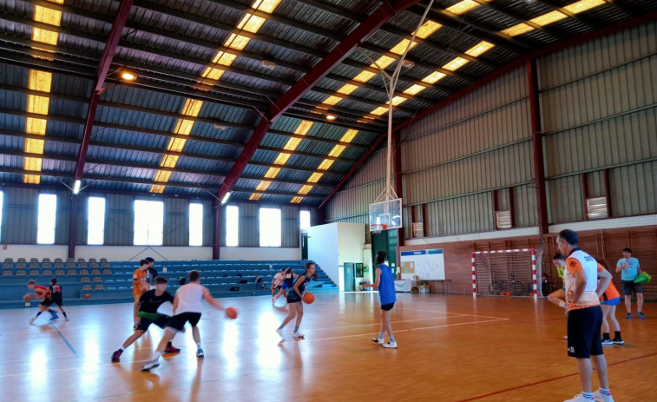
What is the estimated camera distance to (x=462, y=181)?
2952 cm

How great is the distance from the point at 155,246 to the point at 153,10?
767 inches

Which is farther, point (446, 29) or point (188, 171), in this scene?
point (188, 171)

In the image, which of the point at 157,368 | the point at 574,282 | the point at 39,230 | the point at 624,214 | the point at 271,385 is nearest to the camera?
the point at 574,282

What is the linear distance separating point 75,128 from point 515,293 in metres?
27.0

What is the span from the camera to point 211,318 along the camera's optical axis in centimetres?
1620

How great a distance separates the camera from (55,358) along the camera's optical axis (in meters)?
8.86

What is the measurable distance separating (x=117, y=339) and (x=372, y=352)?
638 cm

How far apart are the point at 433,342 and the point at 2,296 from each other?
24476 mm

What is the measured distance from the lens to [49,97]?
24.2 metres

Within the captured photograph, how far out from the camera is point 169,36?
20.9m

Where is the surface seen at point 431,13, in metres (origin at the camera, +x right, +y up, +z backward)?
(4.82, 8.75, -21.50)

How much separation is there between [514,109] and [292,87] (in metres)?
12.8

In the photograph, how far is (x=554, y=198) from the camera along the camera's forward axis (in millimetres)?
24578

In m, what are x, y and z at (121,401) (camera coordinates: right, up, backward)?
(-2.58, -2.50, -5.75)

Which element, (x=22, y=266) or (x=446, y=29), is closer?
(x=446, y=29)

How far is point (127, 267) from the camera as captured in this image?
3123 cm

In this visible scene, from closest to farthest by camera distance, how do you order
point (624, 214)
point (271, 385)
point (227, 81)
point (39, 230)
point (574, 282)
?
point (574, 282), point (271, 385), point (624, 214), point (227, 81), point (39, 230)

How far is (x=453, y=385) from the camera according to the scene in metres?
6.23

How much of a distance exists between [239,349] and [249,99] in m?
20.7

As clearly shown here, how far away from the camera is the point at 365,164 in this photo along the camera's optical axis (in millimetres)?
37250

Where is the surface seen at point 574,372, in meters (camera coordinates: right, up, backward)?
(3.61, -2.53, -6.78)

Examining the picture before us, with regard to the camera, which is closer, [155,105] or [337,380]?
[337,380]
